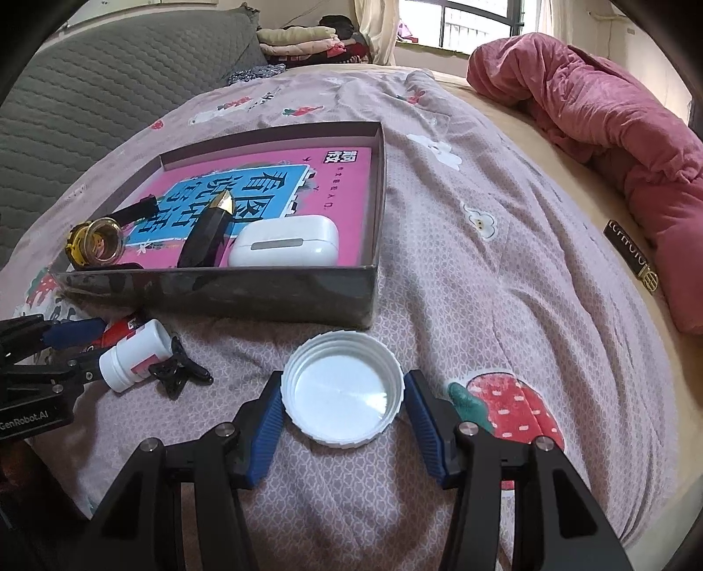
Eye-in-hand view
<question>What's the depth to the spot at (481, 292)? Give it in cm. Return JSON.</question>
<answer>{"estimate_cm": 14.2}</answer>
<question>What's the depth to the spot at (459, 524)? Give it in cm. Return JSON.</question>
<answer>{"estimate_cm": 4.1}</answer>
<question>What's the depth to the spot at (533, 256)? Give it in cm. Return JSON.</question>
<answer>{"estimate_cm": 15.8}</answer>
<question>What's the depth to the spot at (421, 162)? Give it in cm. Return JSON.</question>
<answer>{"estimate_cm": 22.5}</answer>
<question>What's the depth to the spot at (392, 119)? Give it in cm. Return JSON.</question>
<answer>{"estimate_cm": 31.8}</answer>
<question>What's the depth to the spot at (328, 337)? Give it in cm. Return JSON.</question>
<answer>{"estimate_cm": 11.6}</answer>
